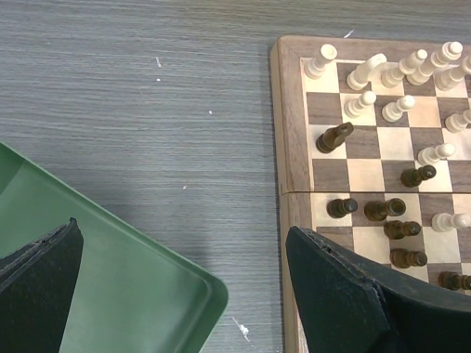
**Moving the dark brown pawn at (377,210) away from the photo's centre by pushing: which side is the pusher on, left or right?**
Left.

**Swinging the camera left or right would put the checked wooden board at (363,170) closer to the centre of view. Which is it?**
Right.

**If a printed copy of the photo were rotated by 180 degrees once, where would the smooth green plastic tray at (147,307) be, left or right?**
Right.

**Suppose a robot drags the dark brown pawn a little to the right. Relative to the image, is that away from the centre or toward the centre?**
Away from the centre.

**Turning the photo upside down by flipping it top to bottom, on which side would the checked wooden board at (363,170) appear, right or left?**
Right.

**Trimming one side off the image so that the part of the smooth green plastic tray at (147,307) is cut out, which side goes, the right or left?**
Left.

